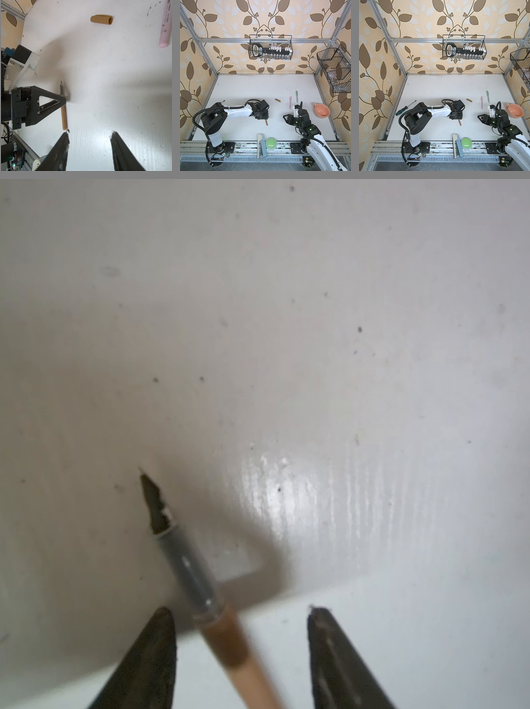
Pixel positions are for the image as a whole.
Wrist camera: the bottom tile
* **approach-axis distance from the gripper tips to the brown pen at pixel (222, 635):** 6 mm.
